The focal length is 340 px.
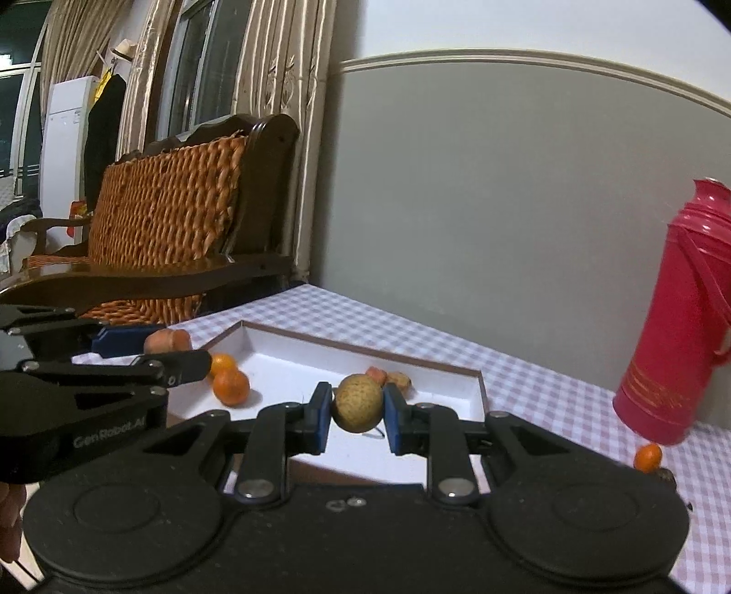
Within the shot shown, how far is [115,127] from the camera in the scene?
59.61 inches

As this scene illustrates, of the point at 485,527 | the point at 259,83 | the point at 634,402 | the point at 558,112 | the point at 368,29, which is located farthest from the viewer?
the point at 259,83

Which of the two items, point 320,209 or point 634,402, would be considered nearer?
point 634,402

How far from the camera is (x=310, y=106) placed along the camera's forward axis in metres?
0.680

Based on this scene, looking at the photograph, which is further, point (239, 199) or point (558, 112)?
point (239, 199)

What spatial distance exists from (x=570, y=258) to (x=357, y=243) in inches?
17.79

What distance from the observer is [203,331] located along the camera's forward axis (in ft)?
1.652

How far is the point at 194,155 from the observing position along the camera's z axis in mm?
803

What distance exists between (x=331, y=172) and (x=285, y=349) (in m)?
0.489

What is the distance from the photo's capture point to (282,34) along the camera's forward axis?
0.646 m

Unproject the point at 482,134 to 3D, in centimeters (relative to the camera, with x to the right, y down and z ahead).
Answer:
(22.9, -32.1, 53.5)

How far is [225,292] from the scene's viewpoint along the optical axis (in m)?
0.672

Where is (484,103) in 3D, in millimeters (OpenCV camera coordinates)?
(234, -382, 515)

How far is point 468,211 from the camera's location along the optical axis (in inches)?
23.17

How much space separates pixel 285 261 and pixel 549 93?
65.8cm

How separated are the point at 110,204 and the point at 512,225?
5.578 feet

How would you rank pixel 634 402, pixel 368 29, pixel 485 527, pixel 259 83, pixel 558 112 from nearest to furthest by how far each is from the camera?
1. pixel 485 527
2. pixel 634 402
3. pixel 558 112
4. pixel 368 29
5. pixel 259 83

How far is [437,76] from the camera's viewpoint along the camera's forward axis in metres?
0.552

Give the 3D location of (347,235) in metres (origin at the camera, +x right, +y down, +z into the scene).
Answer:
(-0.022, -0.171, 0.769)

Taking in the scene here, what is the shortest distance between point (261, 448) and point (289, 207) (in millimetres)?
767

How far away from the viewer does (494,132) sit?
521 millimetres

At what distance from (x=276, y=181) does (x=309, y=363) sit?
480mm

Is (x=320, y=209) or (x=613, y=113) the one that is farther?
(x=320, y=209)
